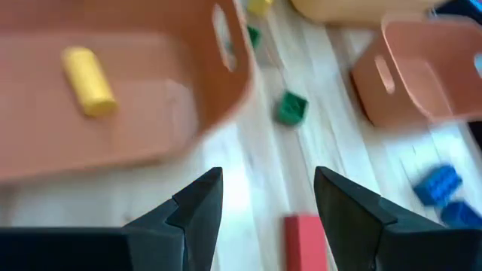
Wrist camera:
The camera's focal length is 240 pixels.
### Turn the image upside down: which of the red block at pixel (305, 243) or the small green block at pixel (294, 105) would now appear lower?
the small green block

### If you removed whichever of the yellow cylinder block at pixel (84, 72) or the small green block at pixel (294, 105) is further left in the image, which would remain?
the small green block

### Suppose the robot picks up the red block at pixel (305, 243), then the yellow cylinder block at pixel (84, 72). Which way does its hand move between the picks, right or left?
left

